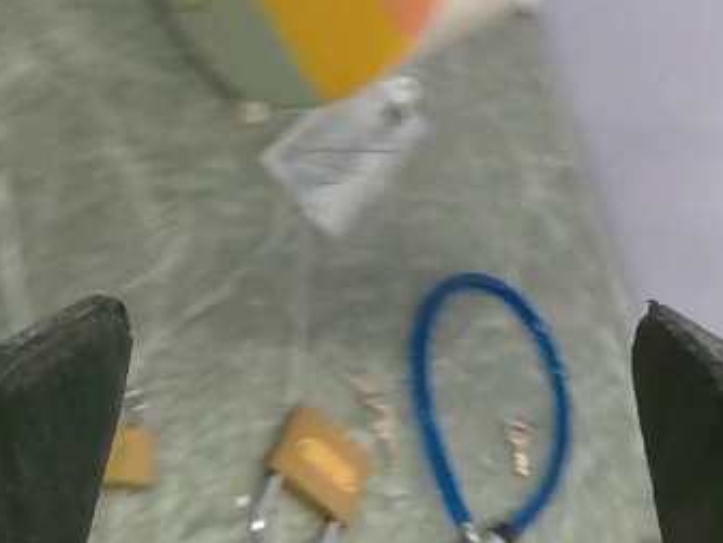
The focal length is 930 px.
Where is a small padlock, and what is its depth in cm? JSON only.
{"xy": [320, 464], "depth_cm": 58.3}
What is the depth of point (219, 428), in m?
0.564
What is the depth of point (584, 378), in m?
0.840
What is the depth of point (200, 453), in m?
0.548
